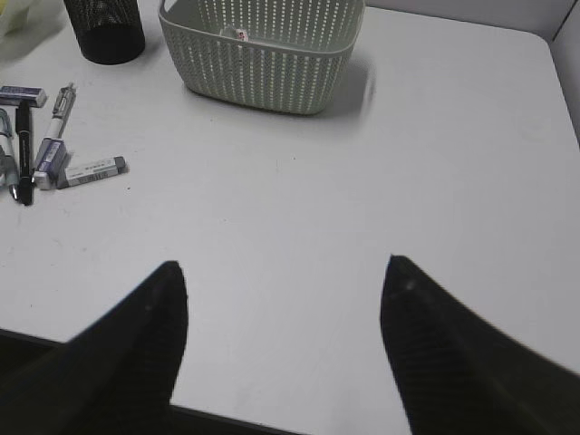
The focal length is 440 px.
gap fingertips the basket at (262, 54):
0.36m
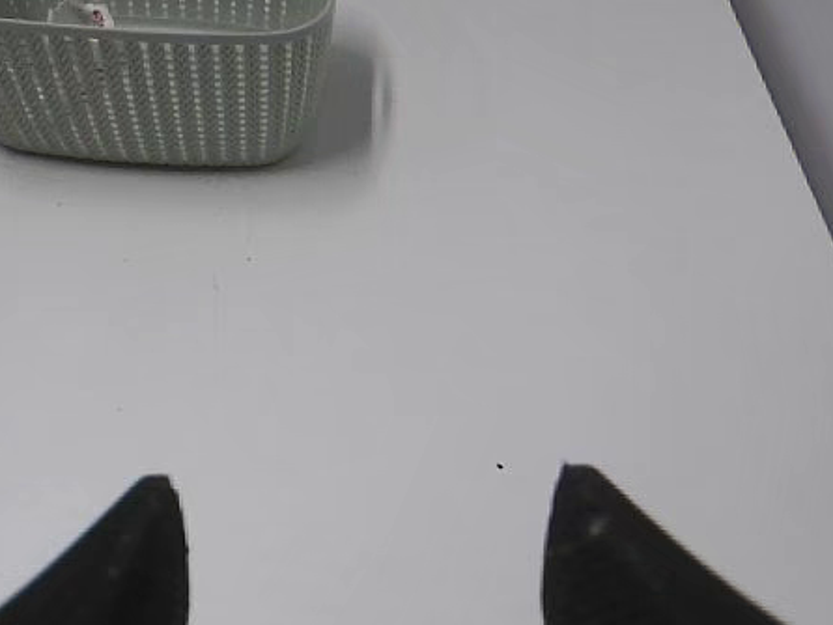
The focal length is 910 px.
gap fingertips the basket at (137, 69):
0.36m
